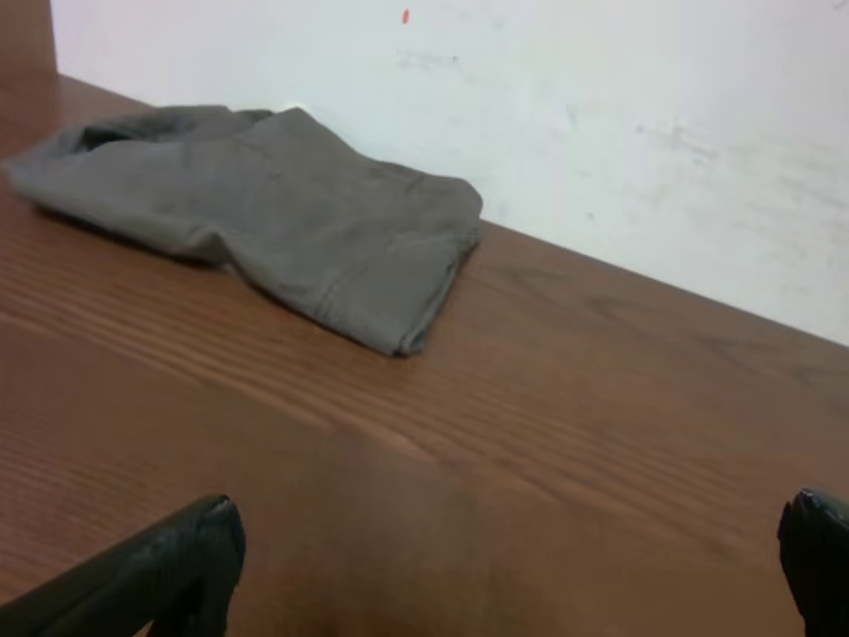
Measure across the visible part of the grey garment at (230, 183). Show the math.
Physical size ≈ 30.7 cm
Edge pixels: (94, 124), (451, 279)
Apparent size = √((451 - 94)² + (279 - 124)²) = 389 px
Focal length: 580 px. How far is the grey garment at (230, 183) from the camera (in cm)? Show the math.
Depth = focal length × physical size / apparent size = 580 × 30.7 / 389 = 45.8 cm
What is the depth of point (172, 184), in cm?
40.0
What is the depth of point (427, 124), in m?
0.570
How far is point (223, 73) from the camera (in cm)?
57.3
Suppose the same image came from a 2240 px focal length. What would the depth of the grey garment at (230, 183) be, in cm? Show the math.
Depth = focal length × physical size / apparent size = 2240 × 30.7 / 389 = 176.8 cm
